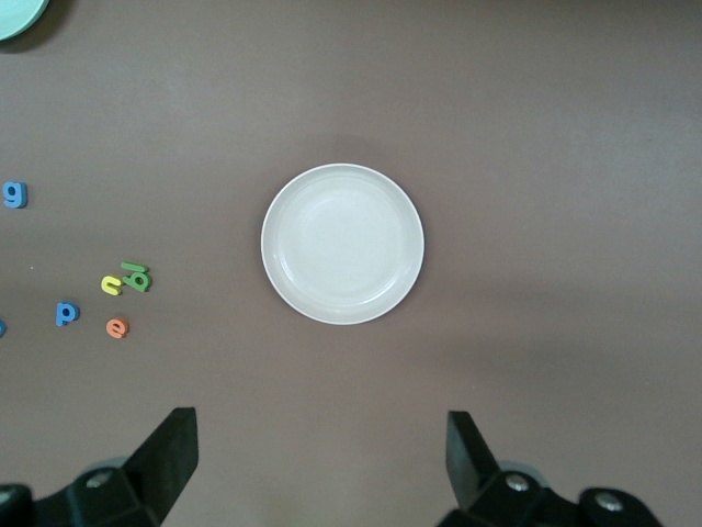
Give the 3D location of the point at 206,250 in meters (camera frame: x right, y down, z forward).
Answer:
(-0.191, -0.019, 0.551)

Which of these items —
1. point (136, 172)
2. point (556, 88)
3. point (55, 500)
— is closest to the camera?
point (55, 500)

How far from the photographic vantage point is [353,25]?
492 millimetres

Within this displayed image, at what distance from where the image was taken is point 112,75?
51.3 centimetres

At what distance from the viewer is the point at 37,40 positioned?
0.509m

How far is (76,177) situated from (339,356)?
0.412m

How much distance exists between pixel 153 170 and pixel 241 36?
19.7cm

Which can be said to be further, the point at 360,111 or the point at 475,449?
the point at 360,111

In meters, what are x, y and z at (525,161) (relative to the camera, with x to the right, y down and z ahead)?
(0.209, -0.126, 0.514)

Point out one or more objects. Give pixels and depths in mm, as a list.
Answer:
- beige plate (342,245): 538 mm

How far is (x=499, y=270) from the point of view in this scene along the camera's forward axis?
0.541m

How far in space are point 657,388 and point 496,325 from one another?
23.6 centimetres

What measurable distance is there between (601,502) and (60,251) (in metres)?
0.647

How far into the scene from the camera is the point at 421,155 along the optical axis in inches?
20.38

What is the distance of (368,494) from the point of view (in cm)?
61.1

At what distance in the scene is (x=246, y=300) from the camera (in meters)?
0.562

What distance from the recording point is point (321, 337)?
0.568 m

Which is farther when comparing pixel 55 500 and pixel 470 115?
pixel 470 115
